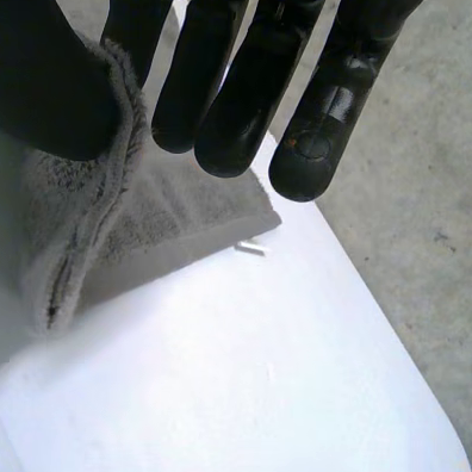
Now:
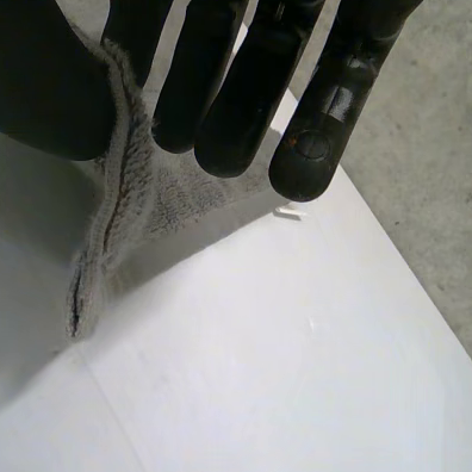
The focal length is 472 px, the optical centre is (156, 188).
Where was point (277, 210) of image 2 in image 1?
[238, 244]
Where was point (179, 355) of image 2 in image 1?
[117, 416]
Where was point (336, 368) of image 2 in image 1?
[294, 420]
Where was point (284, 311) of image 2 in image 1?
[240, 359]
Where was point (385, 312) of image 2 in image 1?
[350, 355]
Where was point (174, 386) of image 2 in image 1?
[108, 453]
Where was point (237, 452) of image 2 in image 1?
out of view
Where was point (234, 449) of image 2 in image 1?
out of view
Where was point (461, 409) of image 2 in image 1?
[425, 457]
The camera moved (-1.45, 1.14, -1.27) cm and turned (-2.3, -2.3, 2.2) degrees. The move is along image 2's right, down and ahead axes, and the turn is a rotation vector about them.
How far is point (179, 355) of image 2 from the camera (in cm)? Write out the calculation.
Same point in image 1: (117, 416)
Lens distortion: small
Corrected for the turn = (117, 416) rotated by (2.3, 2.3, -2.2) degrees = (145, 394)
Parallax in y = 394 − 355 = 39 px
Pixels from centre = 394 − 188 = 206 px
Depth = (focal length × move down − pixels from centre × move ahead) / parallax = (472 × 1.14 − 206 × (-1.27)) / 39 = (538.08 − (-261.62)) / 39 = 799.7 / 39 = 20.5 cm
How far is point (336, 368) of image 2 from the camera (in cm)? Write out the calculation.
Same point in image 1: (294, 420)
Lens distortion: small
Corrected for the turn = (294, 420) rotated by (2.3, 2.3, -2.2) degrees = (320, 394)
Parallax in y = 394 − 368 = 26 px
Pixels from centre = 394 − 188 = 206 px
Depth = (focal length × move down − pixels from centre × move ahead) / parallax = (472 × 1.14 − 206 × (-1.27)) / 26 = (538.08 − (-261.62)) / 26 = 799.7 / 26 = 30.8 cm
